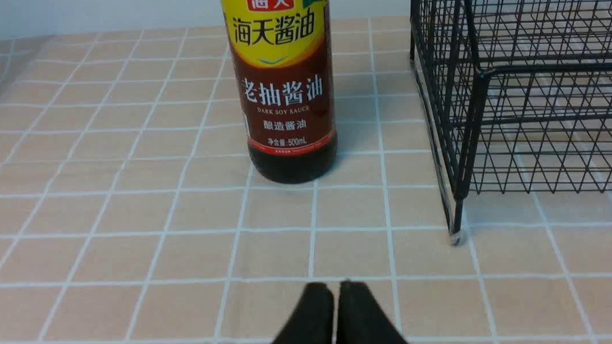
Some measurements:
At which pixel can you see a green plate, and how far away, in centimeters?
I don't see any green plate in this image.
